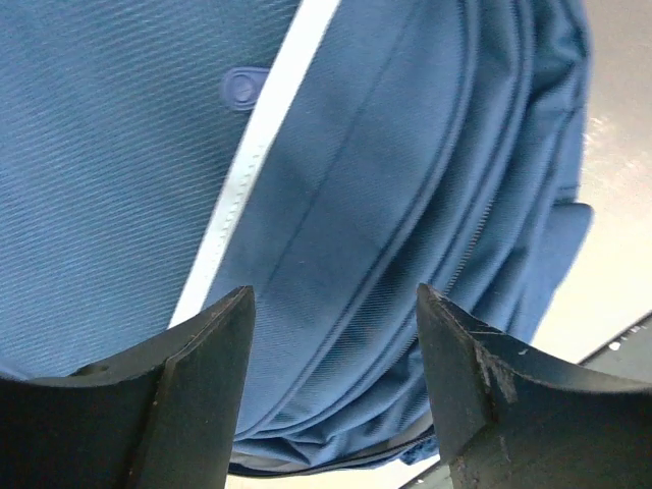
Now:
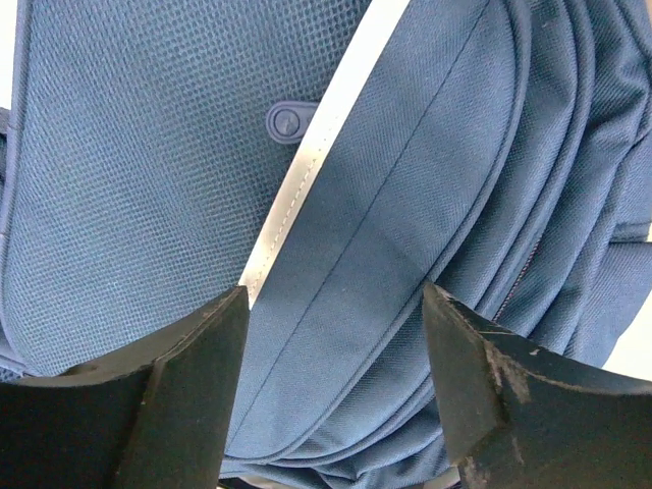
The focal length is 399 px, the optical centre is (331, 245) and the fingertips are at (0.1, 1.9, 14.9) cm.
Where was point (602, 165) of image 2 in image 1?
[544, 132]
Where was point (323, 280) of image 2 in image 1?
[280, 258]
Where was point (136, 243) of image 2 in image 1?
[94, 218]
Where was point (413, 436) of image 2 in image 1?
[379, 397]
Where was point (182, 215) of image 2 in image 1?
[141, 187]
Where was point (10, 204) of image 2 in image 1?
out of view
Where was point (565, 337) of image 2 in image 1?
[515, 293]
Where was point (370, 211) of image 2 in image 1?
[321, 191]
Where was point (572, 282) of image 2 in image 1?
[520, 243]
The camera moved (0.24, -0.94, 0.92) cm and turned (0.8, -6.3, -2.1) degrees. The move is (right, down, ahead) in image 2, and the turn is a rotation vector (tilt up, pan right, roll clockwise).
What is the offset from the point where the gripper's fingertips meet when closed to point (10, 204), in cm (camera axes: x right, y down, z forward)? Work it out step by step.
Match in image 1: out of view, so can't triangulate
Depth by eye ≈ 15.4 cm
Right of the camera ≈ -12.6 cm
Down from the camera ≈ -1.6 cm
From the fingertips = (right, down, depth) - fingertips = (-12.6, -1.6, 15.4) - (0.1, 1.9, 14.9) = (-12.7, -3.5, 0.5) cm
Is that point where the fingertips would close? no
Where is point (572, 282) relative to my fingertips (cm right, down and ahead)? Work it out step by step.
Match in image 1: (520, 243)
Lens distortion: small
With the camera's turn undone = (520, 243) rotated by (-0.8, 6.3, 2.1) degrees = (577, 257)
Shift in y = 257 - 282 = -25 px
Pixels from centre = 257 - 245 = 12 px
Depth = (focal length · move down - pixels from centre · move ahead) / shift = (399 · (-0.94) - 12 · 0.92) / (-25) = (-375.06 - 11.04) / (-25) = -386.1 / (-25) = 15.4 cm
Right of the camera = (x - centre x) · depth / focal length = (572 - 331) · 15.4 / 399 = 9.3 cm
Down from the camera = (y - centre y) · depth / focal length = (282 - 245) · 15.4 / 399 = 1.4 cm
From the fingertips = (right, down, depth) - fingertips = (9.3, 1.4, 15.4) - (0.1, 1.9, 14.9) = (9.2, -0.5, 0.5) cm
Is that point where the fingertips would close? no
